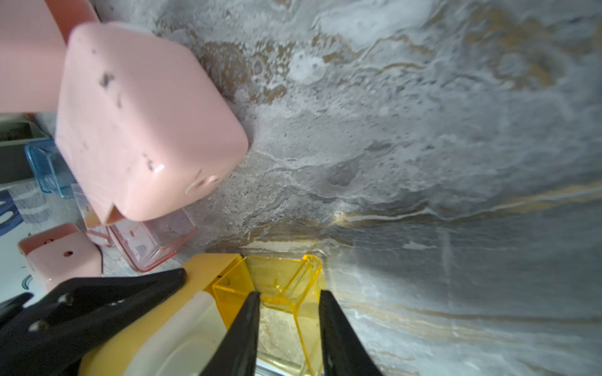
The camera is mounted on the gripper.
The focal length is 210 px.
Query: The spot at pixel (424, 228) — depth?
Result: 9.0 cm.
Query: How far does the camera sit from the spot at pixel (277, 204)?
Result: 12.4 cm.
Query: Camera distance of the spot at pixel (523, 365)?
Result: 8.7 cm.
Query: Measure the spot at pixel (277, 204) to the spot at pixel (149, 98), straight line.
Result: 7.5 cm.
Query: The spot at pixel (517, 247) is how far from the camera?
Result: 7.8 cm.
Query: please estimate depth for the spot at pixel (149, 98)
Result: 8.1 cm.
